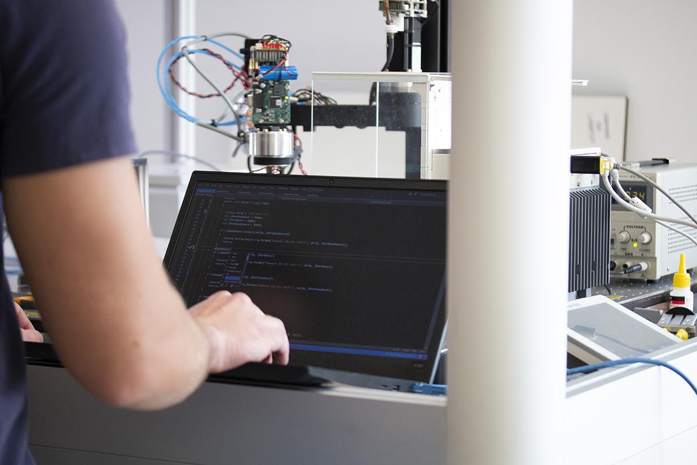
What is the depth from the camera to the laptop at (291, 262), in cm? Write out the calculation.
Edges: (166, 269), (445, 269)
Real size across the line of sight ≈ 37.3 cm
Size in pixels = 445 - 166 = 279 px
Focal length ≈ 1660 px
Distance = focal length × real size / size in pixels = 1660 × 37.3 / 279 = 221.9 cm
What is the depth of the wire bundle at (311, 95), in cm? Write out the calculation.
Edges: (291, 96), (336, 100)
Real size across the line of sight ≈ 7.5 cm
Size in pixels = √((336 - 291)² + (100 - 96)²) = 45 px
Distance = focal length × real size / size in pixels = 1660 × 7.5 / 45 = 276.7 cm
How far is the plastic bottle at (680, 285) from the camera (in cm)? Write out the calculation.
Edges: (684, 253), (681, 307)
Real size across the line of sight ≈ 8.5 cm
Size in pixels = √((684 - 681)² + (307 - 253)²) = 54 px
Distance = focal length × real size / size in pixels = 1660 × 8.5 / 54 = 261.3 cm
